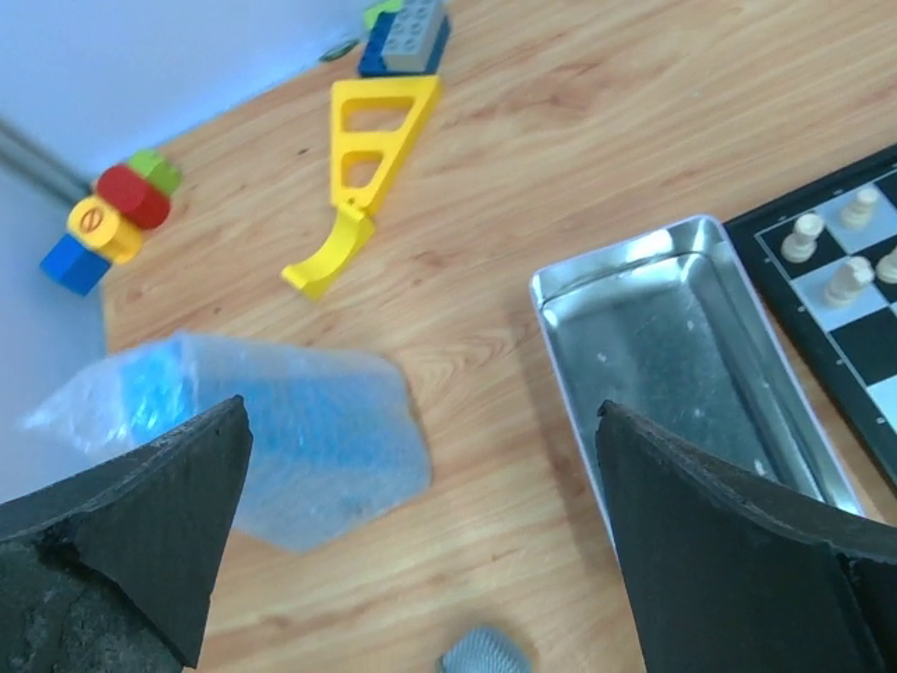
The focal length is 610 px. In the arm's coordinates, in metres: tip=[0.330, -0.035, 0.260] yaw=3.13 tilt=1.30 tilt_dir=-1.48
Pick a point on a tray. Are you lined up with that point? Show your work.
Tray: pixel (663, 347)
Where the gripper would land if lowered straight down: (552, 519)
Gap right in the image ≈ 0.077 m
Gap up in the image ≈ 0.101 m
Image right, in the arm's axes = (cos(yaw), sin(yaw)) = (cos(3.13), sin(3.13)) = (-1.000, 0.012)
Image up, in the arm's axes = (-sin(yaw), cos(yaw)) = (-0.012, -1.000)
Move = gap right × image right + gap up × image up = 0.077 × (-1.000, 0.012) + 0.101 × (-0.012, -1.000) = (-0.078, -0.100) m
New position = tip + move = (0.330, -0.035) + (-0.078, -0.100) = (0.252, -0.135) m
Distance to move = √((-0.078)² + (-0.100)²) = 0.127 m
Lined up (within 0.02 m)? 0.127 ≥ 0.02, so no
